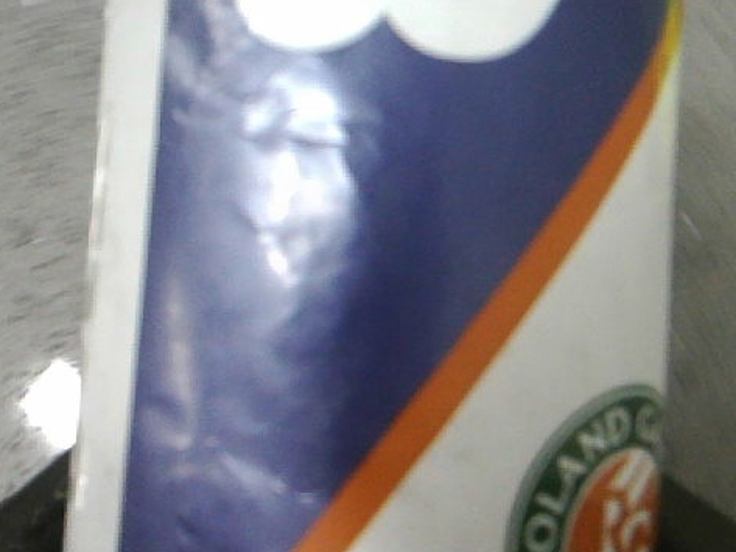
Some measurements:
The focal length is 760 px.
please estimate depth for the spot at (428, 123)
[cm]
Answer:
6.5 centimeters.
What depth would a depth sensor at the camera report for the spot at (255, 434) (cm)?
Answer:
6.5 centimeters.
Which lies at the greater depth: the spot at (39, 448) or the spot at (483, 489)?
Answer:
The spot at (39, 448).
How far from the camera would you say the spot at (711, 170) is (cm)?
Answer:
24.0 centimeters.
Does the spot at (91, 481) sit beyond the 2.9 centimeters mark from the camera? (Y/N)
Answer:
Y.
Guess how far the spot at (545, 38) is from the lens. [cm]
Answer:
6.7 centimeters.
How far is the spot at (428, 123) to the spot at (255, 434) (cm)?
Answer:
3.0 centimeters.
I'm wondering how far the spot at (39, 448) is from the spot at (91, 481). [cm]
Answer:
18.6 centimeters.
